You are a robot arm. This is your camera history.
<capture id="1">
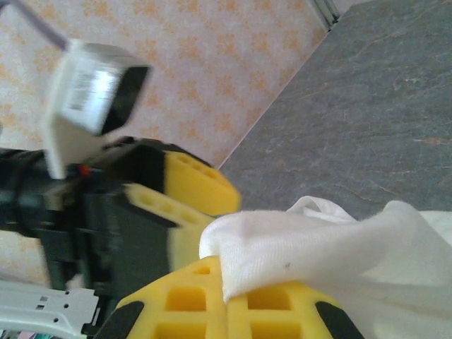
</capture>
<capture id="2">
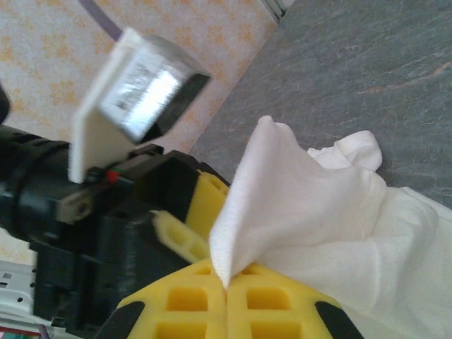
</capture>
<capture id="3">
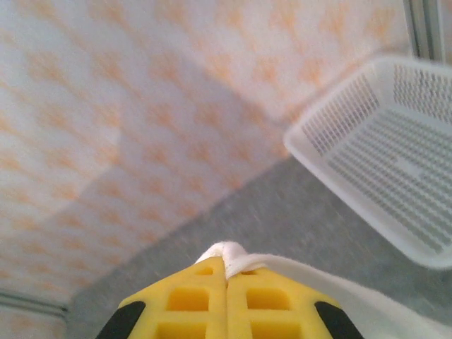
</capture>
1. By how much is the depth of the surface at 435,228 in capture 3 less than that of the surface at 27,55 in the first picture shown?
10.4cm
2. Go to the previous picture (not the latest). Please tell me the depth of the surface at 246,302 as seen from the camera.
6.4cm
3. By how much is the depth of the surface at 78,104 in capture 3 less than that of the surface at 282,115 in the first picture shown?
12.2cm
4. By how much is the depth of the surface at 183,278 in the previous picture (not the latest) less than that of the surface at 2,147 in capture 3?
43.5cm
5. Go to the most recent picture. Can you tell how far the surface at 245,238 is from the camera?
60.5cm
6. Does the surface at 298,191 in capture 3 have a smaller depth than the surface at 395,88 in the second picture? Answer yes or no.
No
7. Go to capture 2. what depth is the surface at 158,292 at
6.8cm
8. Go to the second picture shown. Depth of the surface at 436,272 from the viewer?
21.1cm
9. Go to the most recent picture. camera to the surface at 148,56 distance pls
46.1cm
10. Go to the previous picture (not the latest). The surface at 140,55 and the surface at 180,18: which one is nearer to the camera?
The surface at 140,55
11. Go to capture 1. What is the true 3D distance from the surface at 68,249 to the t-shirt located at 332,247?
13.0cm
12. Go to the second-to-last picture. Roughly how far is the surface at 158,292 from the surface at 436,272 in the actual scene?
23.4cm
